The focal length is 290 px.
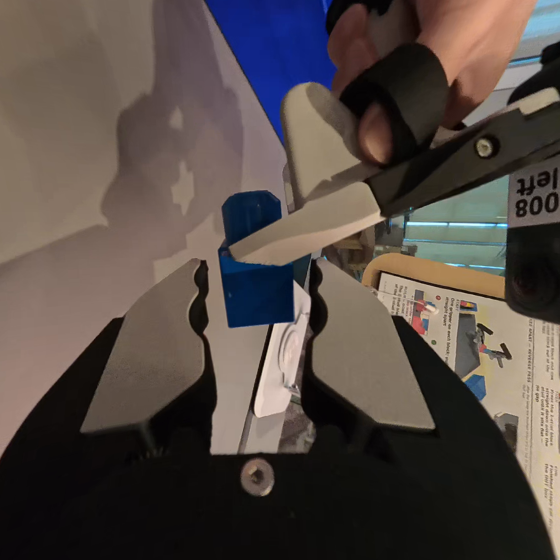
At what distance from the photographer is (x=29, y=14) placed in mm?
133

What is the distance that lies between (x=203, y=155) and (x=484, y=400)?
1.449ft

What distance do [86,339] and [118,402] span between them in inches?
5.77

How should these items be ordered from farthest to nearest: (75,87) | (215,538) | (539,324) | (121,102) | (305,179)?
(539,324) > (121,102) > (75,87) > (305,179) > (215,538)

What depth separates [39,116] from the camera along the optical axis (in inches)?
5.57

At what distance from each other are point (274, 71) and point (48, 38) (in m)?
0.202

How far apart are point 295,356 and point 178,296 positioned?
471 millimetres

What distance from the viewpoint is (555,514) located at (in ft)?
1.181

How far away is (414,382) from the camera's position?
7.4cm

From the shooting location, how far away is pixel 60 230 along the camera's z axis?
0.157 meters

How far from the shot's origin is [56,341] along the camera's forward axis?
0.534 feet

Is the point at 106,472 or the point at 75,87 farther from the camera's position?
the point at 75,87

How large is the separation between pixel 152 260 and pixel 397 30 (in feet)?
0.664

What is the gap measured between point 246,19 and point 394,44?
0.182 metres

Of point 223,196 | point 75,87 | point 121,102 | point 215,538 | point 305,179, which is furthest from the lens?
point 223,196

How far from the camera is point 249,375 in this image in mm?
402

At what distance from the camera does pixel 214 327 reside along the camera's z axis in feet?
1.015

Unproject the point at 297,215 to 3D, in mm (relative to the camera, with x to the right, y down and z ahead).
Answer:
(6, -23, 102)

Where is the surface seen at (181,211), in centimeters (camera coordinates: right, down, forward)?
(-8.7, -6.0, 24.2)

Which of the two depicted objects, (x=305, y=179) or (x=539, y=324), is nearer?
(x=305, y=179)

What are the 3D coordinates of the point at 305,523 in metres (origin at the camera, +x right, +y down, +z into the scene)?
(0.004, 0.038, 0.046)

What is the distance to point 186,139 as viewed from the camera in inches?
9.38
